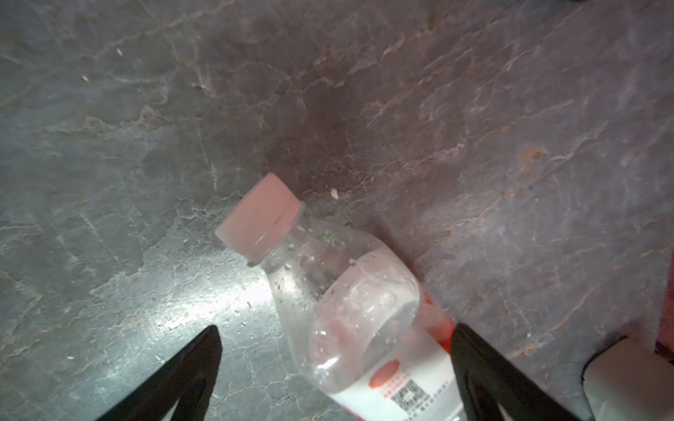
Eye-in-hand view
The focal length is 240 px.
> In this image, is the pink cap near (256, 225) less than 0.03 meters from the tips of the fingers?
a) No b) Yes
a
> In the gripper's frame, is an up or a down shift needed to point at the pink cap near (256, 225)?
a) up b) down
a
